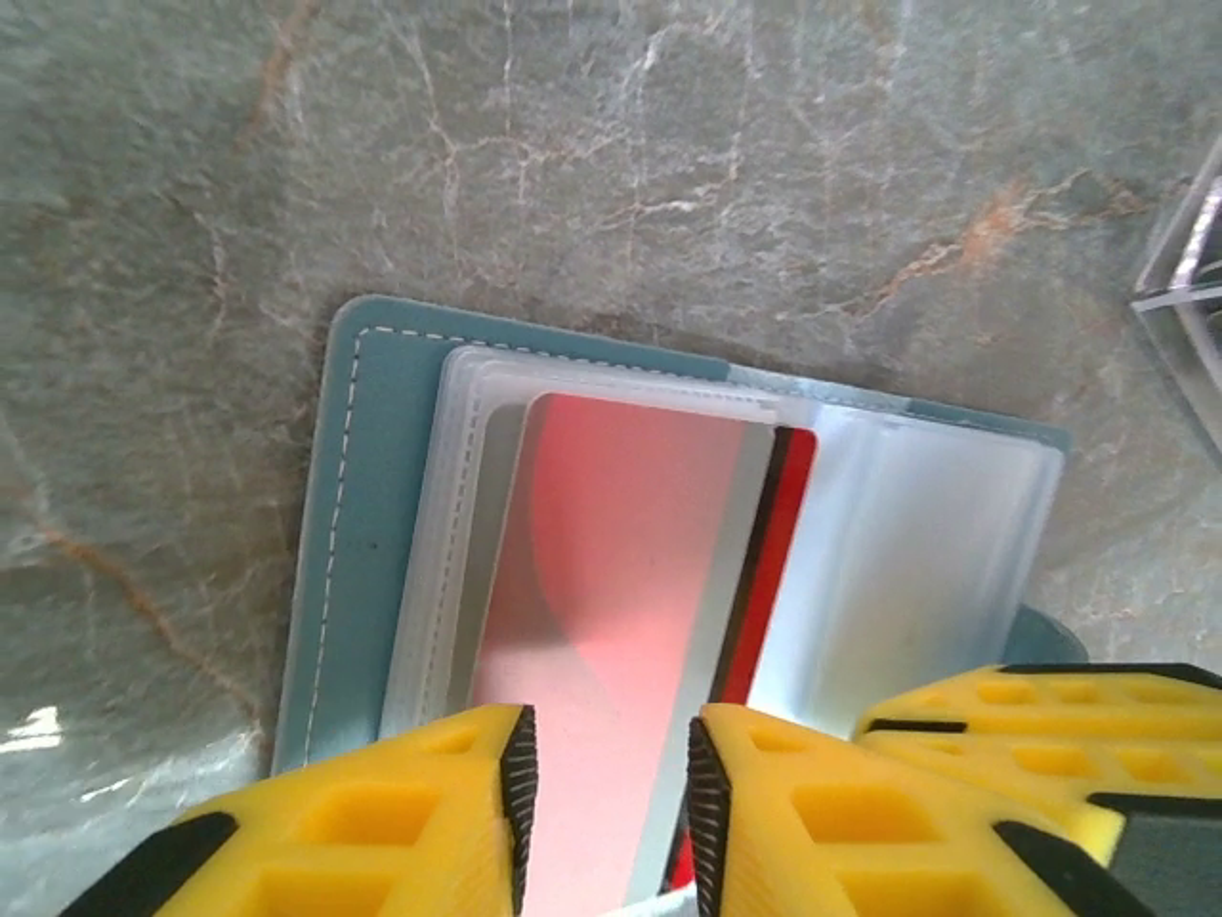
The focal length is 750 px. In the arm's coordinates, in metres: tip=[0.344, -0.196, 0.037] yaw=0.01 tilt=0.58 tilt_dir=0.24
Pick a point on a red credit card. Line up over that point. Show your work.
Red credit card: pixel (631, 553)
Where the gripper would land: (540, 663)
Offset right in the image ≈ 0.016 m
Offset up in the image ≈ 0.013 m
Image right, in the arm's axes = (cos(yaw), sin(yaw)) = (cos(0.01), sin(0.01)) = (1.000, 0.010)
Image up, in the arm's axes = (-sin(yaw), cos(yaw)) = (-0.010, 1.000)
Move = offset right · image right + offset up · image up = 0.016 · (1.000, 0.010) + 0.013 · (-0.010, 1.000) = (0.016, 0.013) m
Target = tip + move = (0.344, -0.196) + (0.016, 0.013) = (0.360, -0.183) m
Distance to move = √(0.016² + 0.013²) = 0.021 m
Lined up already (within 0.02 m)? 0.021 ≥ 0.02, so no
